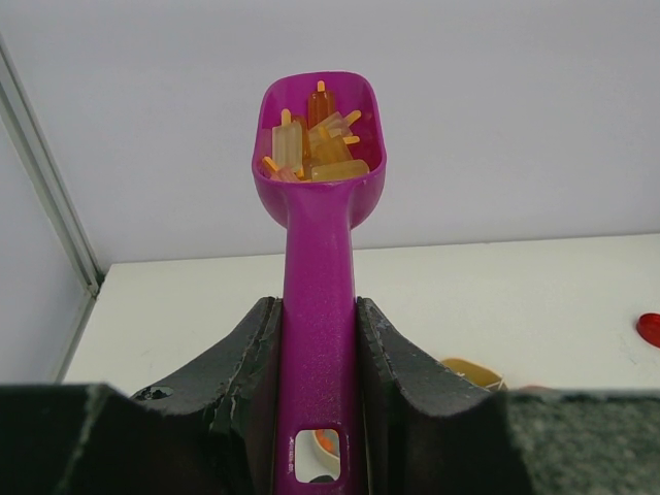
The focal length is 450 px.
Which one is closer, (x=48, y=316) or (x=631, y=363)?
(x=631, y=363)

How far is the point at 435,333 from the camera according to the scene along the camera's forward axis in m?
0.678

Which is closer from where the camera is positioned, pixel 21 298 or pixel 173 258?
pixel 21 298

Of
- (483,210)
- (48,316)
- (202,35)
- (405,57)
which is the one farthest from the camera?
(483,210)

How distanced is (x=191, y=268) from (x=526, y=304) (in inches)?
22.60

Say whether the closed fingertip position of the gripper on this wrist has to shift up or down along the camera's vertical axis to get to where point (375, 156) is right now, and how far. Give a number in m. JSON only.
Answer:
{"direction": "up", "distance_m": 0.060}

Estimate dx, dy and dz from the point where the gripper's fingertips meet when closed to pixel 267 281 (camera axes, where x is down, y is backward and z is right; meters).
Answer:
(0.038, -0.622, -0.105)

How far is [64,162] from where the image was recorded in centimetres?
68.3

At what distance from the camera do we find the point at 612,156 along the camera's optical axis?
75.4 centimetres

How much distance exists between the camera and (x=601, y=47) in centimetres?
63.9

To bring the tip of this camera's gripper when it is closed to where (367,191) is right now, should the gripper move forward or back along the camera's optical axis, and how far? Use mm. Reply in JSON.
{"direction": "forward", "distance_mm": 25}

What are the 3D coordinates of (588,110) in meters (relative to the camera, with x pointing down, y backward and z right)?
(-0.214, -0.700, 0.404)

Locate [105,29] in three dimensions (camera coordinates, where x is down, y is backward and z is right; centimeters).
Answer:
(-28.1, -57.1, -28.9)

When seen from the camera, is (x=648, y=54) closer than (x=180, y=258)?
Yes

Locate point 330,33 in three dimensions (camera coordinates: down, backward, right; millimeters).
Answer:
(-287, -601, 0)

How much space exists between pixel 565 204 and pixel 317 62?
51.6 centimetres

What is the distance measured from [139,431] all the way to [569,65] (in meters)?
0.767

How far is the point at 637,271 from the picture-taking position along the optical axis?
0.778 m

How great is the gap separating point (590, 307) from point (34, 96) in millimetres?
888

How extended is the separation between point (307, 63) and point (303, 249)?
1.788 feet

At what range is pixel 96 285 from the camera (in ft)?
2.647

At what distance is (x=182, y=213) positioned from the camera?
29.98 inches

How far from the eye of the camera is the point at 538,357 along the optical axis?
0.639m

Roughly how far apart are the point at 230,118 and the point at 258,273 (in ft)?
0.884

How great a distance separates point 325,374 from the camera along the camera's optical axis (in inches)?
4.45

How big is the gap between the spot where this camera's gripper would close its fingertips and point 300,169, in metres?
0.069

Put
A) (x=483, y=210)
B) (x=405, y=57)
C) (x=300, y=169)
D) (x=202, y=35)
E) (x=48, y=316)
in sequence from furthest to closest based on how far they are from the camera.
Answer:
(x=483, y=210) → (x=48, y=316) → (x=405, y=57) → (x=202, y=35) → (x=300, y=169)
